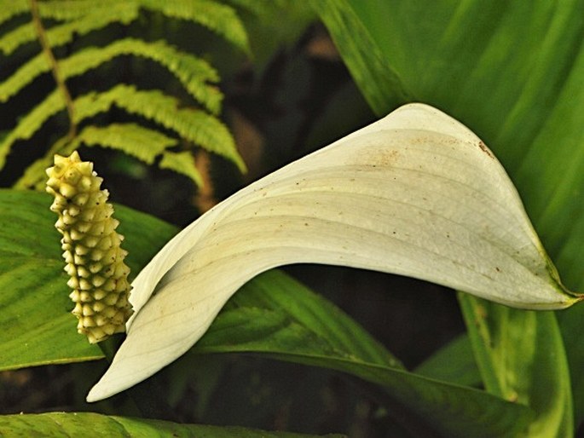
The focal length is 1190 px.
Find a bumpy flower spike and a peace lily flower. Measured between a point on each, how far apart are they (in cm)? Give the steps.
Bumpy flower spike: at (90, 247), depth ≈ 32.7 cm
Peace lily flower: at (346, 223), depth ≈ 32.3 cm
Gap across the image ≈ 7.0 cm
Depth gap = 32.7 − 32.3 = 0.4 cm
Total distance = √(gap across the image² + depth gap²) = √(7.0² + 0.4²) = 7.0 cm
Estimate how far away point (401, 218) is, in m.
0.32
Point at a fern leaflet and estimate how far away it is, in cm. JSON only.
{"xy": [126, 140], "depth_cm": 51.9}
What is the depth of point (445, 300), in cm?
54.2
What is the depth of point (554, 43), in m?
0.37
